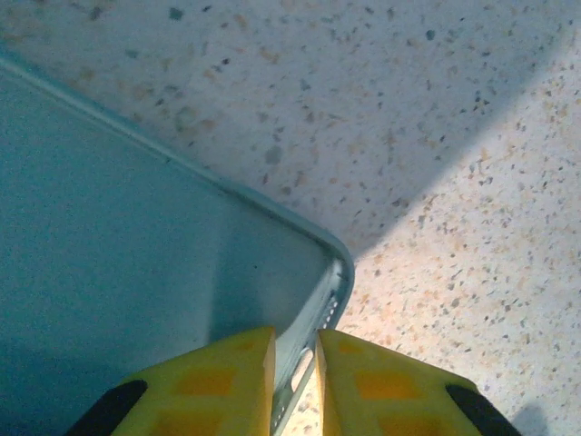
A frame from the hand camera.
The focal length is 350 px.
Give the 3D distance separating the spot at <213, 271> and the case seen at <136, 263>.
Approximately 0.7 in.
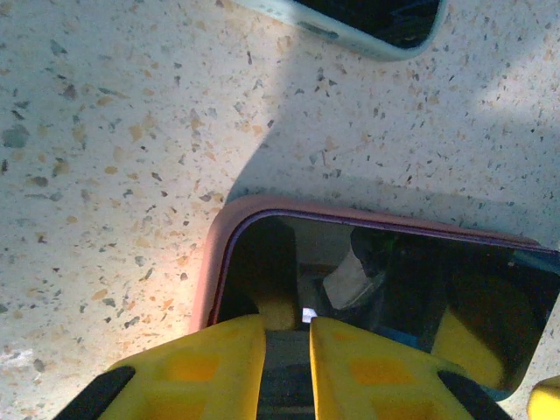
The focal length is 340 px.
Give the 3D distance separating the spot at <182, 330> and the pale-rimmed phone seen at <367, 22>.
Approximately 3.9 in.
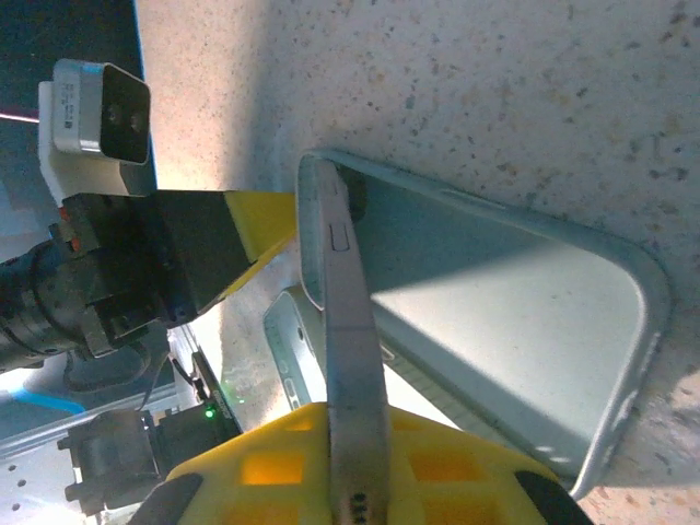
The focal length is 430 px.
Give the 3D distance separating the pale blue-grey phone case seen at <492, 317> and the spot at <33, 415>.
Approximately 32.1 in.
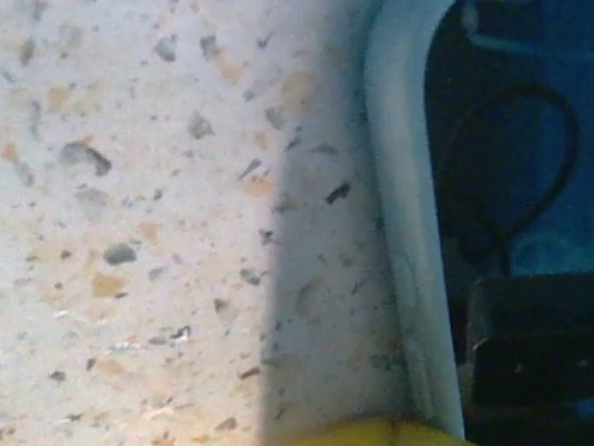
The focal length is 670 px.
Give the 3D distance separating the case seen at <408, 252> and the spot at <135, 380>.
Approximately 1.3 in.
